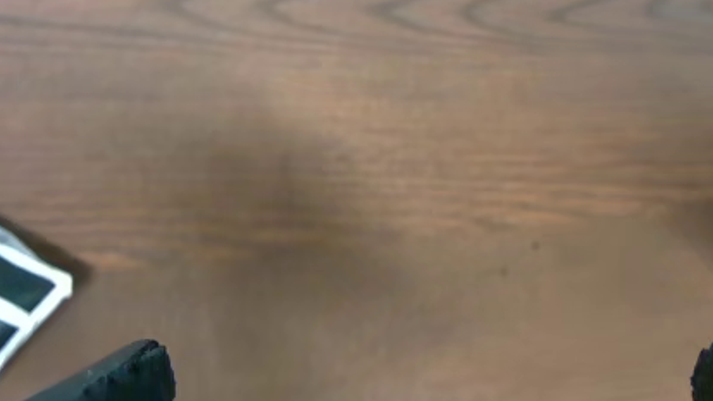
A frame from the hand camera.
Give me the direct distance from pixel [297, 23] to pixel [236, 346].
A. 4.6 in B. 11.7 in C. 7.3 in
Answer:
B
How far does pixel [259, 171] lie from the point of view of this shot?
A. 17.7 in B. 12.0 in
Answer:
A
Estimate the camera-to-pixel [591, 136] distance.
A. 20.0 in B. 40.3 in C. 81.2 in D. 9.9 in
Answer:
A
